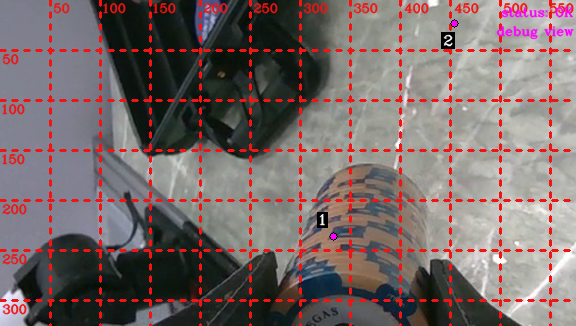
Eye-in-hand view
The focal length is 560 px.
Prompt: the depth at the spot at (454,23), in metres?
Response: Somewhere near 0.287 metres.

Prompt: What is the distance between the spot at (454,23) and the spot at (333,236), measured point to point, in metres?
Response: Around 0.189 metres, point to point.

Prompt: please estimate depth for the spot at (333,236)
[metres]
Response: It's roughly 0.140 metres from the lens.

